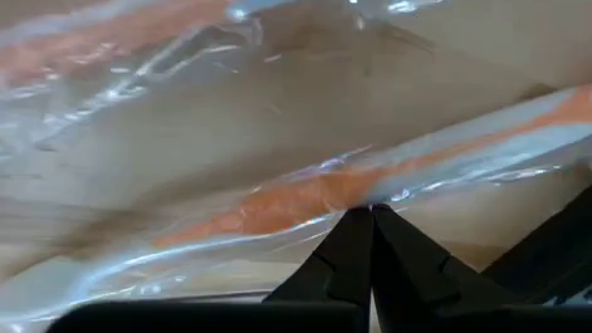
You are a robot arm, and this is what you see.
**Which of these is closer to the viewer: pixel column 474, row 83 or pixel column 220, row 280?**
pixel column 474, row 83

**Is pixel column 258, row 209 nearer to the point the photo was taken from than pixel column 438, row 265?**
Nope

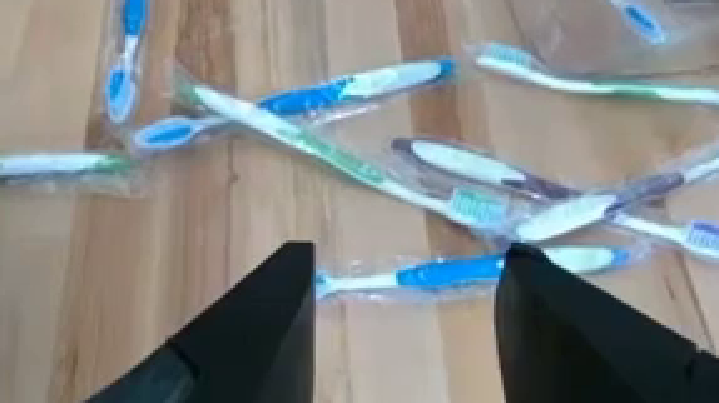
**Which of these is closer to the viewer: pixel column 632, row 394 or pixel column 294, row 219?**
pixel column 632, row 394

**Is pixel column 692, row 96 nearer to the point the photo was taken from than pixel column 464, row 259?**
Nope

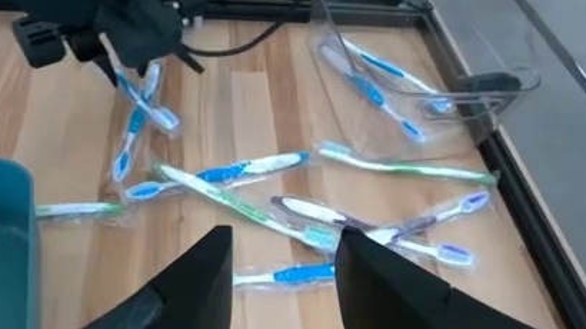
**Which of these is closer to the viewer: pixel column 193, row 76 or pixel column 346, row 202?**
pixel column 346, row 202

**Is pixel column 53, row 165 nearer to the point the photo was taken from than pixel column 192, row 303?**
Nope

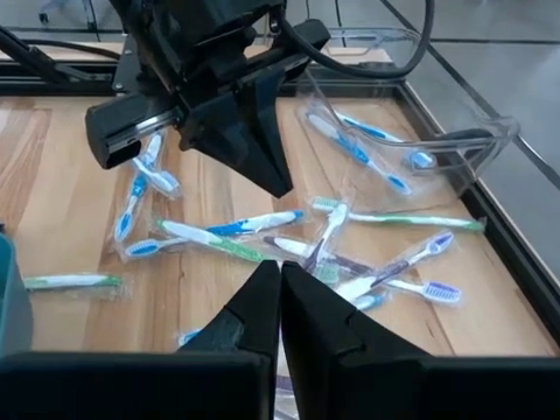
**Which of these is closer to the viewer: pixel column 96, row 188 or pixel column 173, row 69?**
pixel column 173, row 69

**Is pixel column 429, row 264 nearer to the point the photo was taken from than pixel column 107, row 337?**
Nope

